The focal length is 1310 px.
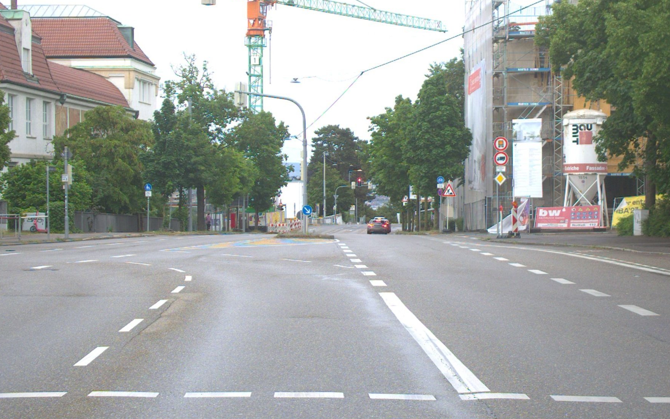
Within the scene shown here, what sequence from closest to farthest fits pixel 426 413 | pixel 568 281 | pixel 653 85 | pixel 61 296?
pixel 426 413, pixel 61 296, pixel 568 281, pixel 653 85

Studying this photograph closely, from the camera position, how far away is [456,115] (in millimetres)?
75704

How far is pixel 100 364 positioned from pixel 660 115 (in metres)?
37.0

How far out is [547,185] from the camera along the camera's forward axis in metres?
71.9

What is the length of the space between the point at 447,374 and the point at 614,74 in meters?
37.0

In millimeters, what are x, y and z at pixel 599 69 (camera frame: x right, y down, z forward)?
(9444, -4943, 46647)

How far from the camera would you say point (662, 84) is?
3860 cm

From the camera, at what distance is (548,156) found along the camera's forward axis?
71.8 meters

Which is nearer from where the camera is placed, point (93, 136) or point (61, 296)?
point (61, 296)

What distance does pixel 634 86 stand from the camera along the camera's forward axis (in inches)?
1768

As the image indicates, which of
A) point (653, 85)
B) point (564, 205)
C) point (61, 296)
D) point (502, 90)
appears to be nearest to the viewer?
point (61, 296)

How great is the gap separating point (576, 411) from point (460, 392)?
107 cm

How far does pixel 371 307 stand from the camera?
18.0 m

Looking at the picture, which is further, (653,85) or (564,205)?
(564,205)

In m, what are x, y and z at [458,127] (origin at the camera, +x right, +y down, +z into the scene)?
(7.14, -4.71, 75.79)

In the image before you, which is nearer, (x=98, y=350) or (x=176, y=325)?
(x=98, y=350)

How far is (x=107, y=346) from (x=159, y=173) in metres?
65.4

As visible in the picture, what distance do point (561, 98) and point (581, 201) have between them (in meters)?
6.79

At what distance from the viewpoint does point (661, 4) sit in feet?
136

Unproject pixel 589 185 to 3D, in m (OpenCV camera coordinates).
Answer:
(13.88, -1.32, 71.21)

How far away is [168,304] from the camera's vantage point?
1829cm

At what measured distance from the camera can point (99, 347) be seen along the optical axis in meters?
13.2

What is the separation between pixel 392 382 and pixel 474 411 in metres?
1.41
